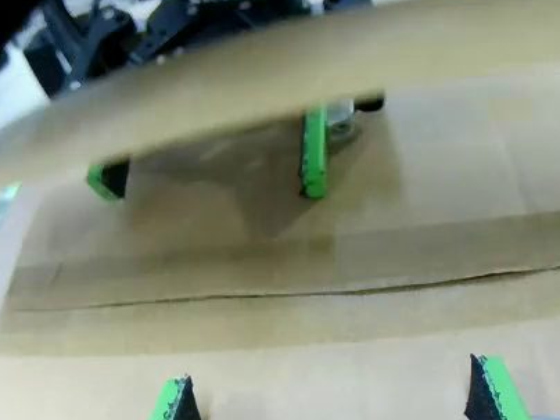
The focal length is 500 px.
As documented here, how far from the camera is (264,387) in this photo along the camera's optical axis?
0.508 feet

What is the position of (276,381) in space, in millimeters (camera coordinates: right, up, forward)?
(-1, -55, 155)

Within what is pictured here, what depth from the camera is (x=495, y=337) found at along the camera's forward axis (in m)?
0.149

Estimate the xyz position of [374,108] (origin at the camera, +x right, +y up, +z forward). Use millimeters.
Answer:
(46, 51, 244)

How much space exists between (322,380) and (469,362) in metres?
0.047

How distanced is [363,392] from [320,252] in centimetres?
5.9

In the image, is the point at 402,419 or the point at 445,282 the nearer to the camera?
the point at 402,419

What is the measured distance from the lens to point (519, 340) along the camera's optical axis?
5.76 inches

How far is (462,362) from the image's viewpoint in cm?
14.6

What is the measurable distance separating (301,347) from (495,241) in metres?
0.082

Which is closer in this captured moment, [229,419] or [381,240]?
[229,419]

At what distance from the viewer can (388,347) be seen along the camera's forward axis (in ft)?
0.509

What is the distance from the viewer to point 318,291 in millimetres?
177

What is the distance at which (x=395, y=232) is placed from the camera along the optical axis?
18.8 cm

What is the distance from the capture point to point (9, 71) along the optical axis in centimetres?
55.5
